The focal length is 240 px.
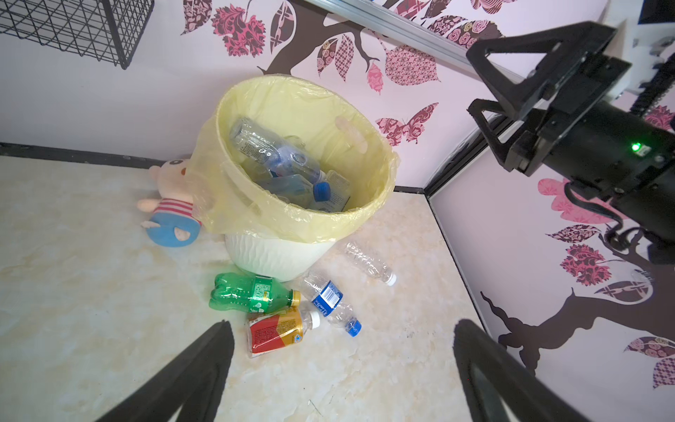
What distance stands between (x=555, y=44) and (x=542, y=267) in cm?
63.5

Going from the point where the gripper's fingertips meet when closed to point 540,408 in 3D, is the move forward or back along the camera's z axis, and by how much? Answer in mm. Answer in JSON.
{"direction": "back", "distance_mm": 36}

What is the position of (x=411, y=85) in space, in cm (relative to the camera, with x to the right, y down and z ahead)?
(17.0, -26.4, 57.6)

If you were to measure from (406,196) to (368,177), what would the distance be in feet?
1.550

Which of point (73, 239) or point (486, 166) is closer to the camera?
point (73, 239)

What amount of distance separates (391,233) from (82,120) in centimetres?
74.7

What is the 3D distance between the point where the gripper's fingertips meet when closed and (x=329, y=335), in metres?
0.456

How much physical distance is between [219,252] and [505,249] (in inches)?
30.12

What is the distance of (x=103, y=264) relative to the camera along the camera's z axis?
0.407m

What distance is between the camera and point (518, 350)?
0.654 metres

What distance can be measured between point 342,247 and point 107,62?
0.568 meters

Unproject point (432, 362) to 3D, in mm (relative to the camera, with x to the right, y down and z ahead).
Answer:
(214, 356, 555)

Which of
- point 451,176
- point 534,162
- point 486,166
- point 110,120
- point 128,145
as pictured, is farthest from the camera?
point 451,176

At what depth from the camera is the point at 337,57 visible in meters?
0.480

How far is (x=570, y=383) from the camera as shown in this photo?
55.7cm

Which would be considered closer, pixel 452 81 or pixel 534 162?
pixel 534 162

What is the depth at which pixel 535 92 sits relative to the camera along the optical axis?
16.6 centimetres

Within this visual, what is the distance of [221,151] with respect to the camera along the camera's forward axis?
0.268m

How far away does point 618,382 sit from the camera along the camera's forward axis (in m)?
0.489

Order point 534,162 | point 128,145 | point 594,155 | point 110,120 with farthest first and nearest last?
point 128,145 → point 110,120 → point 534,162 → point 594,155

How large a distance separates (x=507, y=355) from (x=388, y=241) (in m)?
0.636

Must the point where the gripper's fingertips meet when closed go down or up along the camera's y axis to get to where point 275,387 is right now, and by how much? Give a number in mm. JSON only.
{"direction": "down", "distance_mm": 256}

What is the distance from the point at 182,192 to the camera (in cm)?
44.9

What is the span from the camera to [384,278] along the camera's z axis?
0.618 m

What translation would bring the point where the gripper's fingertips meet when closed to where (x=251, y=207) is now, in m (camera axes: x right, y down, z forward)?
(-0.103, -0.044, 0.176)

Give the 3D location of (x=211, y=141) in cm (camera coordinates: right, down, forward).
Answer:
(-15.3, -6.5, 27.7)

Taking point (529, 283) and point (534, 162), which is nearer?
point (534, 162)
